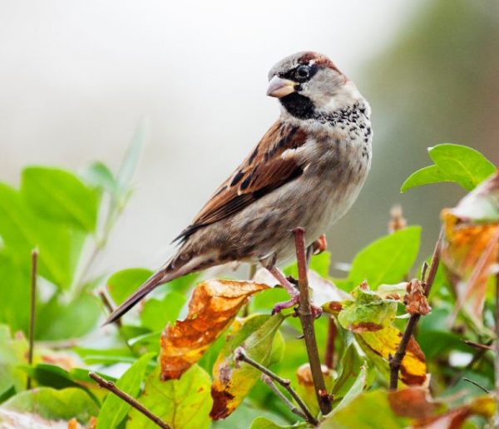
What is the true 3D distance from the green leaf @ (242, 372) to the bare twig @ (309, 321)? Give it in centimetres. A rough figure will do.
Approximately 4 centimeters.
